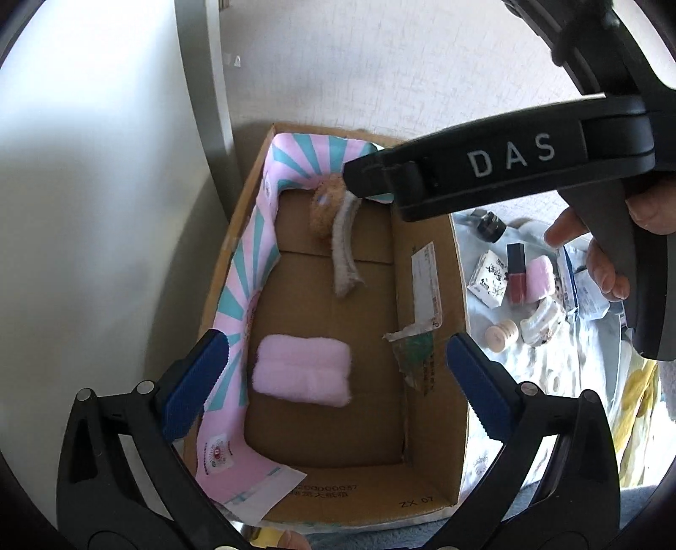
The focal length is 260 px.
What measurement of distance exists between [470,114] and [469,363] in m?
0.239

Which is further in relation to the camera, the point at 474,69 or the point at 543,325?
the point at 543,325

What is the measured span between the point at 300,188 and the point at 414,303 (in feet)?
0.609

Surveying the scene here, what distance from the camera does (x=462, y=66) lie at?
15.8 centimetres

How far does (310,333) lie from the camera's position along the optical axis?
0.790 feet

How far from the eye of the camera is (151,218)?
0.482ft

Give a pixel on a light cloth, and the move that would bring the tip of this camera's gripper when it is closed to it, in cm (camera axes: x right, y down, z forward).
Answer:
[545, 381], offset (28.1, 11.5, 10.8)

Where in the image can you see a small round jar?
[501, 334]

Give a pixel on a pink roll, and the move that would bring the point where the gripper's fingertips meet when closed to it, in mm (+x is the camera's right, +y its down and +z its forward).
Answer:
(541, 275), offset (272, -26, 135)

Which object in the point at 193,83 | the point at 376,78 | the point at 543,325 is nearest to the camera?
the point at 193,83

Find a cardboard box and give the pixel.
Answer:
(427, 495)

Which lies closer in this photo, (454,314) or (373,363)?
(454,314)

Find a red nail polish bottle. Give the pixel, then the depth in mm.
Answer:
(518, 275), 283 mm

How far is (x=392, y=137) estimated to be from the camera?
0.242 m

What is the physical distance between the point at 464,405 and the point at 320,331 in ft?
0.482

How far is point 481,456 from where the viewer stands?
0.198 m

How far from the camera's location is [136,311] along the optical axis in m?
0.135

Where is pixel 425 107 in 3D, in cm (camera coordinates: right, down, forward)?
(8.6, -15.6, 20.5)

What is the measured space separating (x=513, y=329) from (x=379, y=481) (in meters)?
0.224

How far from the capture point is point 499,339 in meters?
0.252

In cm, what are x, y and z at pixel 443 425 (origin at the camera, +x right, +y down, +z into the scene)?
(8.0, 11.7, 15.7)

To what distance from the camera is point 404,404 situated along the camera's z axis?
0.218 m

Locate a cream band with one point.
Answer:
(342, 247)
